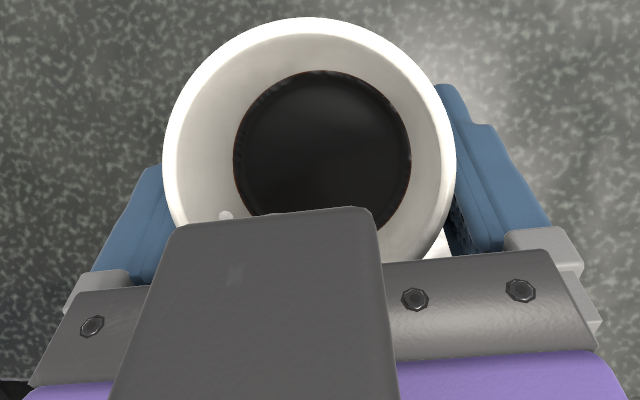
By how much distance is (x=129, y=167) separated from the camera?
0.227 meters

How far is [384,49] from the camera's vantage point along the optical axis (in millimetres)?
98

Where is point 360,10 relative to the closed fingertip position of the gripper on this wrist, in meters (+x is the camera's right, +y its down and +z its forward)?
(0.022, -0.071, 0.046)

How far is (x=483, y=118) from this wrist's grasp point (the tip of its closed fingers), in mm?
101

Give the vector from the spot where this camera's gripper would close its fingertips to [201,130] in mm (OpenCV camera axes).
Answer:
(-36, 6, -36)

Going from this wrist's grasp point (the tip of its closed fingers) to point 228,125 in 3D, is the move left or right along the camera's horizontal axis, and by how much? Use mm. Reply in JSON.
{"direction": "left", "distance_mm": 32}

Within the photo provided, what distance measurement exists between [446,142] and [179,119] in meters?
0.071

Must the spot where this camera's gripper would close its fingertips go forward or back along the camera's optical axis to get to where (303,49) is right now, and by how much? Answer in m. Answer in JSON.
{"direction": "back", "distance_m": 0.040}

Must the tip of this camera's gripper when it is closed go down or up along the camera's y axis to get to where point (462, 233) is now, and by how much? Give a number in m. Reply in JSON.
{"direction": "down", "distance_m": 0.037}

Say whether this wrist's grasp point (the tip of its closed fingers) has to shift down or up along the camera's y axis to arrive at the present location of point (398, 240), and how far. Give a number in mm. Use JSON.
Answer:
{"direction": "down", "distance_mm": 40}

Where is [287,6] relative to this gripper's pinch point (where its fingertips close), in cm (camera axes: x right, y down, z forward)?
(-1.6, -7.5, 4.9)

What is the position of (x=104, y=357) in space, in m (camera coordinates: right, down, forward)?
(-0.038, 0.028, 0.069)

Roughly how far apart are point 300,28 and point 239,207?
74 millimetres

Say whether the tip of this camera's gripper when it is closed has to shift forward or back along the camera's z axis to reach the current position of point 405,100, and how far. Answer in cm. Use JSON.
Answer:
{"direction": "back", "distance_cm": 3.6}

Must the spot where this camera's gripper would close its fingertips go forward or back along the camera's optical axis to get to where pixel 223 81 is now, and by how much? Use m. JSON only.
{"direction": "back", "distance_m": 0.043}

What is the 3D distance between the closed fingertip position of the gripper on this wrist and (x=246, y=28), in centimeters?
9.2

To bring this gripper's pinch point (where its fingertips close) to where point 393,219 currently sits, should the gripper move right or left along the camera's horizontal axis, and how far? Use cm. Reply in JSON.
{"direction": "right", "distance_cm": 2.9}

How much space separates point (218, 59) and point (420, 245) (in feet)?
0.238

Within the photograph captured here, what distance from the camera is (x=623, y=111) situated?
198mm

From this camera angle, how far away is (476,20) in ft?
0.649
